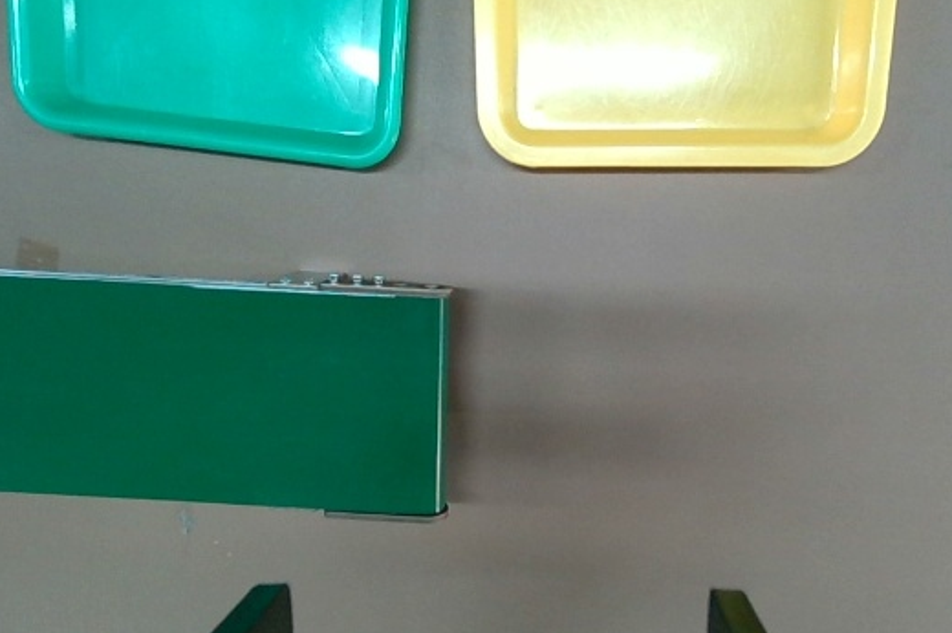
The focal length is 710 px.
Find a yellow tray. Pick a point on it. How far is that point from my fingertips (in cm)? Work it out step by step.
Where the fingertips would meet: pixel (507, 606), depth ≈ 16.4 cm
Yellow tray: pixel (652, 35), depth ≈ 47.0 cm
Ahead = object depth - fingertip depth = 47.0 - 16.4 = 30.6 cm
Right of the fingertips ≈ 7.7 cm
Down from the fingertips ≈ -26.9 cm
Straight-line distance = √(ahead² + right² + down²) = √(30.6² + 7.7² + (-26.9)²) = 41.5 cm
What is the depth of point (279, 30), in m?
0.470
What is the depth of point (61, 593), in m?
0.573
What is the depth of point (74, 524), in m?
0.558
